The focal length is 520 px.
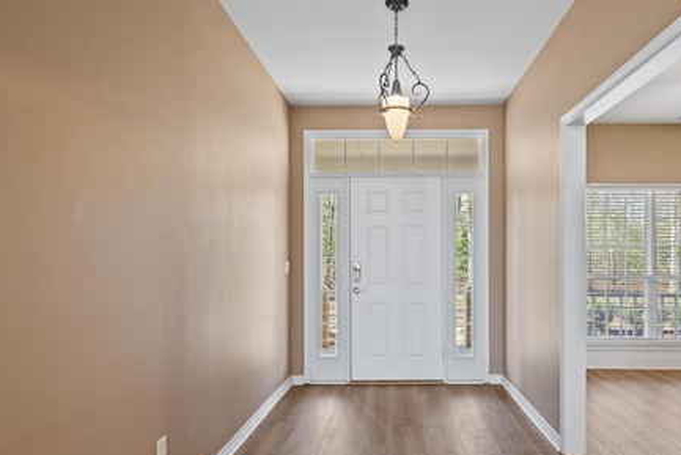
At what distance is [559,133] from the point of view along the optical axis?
3262mm

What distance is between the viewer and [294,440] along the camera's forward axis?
11.4 feet

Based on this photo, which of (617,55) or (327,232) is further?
(327,232)

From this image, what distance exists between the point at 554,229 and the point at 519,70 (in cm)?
151

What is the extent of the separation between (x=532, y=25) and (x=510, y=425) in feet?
9.06

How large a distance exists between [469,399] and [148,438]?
114 inches

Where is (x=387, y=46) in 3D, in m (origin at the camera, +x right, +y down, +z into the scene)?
(0.35, -1.27, 3.76)

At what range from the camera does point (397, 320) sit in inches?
197

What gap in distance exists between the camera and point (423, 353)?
4942 millimetres

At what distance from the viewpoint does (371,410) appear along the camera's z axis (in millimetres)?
4095

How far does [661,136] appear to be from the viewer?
17.9 ft

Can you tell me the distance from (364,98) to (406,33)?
1.38 m

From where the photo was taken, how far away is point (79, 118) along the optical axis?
185cm

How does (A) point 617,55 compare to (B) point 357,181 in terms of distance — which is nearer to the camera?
(A) point 617,55

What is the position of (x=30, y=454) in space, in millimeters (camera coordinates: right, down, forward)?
(-873, 648, 1556)

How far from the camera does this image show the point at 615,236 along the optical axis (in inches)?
217

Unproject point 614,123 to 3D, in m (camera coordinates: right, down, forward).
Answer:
(3.01, -1.14, 5.52)

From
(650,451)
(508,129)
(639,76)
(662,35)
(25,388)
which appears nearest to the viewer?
(25,388)

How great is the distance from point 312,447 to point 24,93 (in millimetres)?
2562

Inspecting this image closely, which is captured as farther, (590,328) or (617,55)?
(590,328)

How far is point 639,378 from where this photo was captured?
16.1 ft

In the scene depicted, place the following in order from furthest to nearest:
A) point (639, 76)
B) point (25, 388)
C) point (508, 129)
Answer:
point (508, 129), point (639, 76), point (25, 388)

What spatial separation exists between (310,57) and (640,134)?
3.80 m
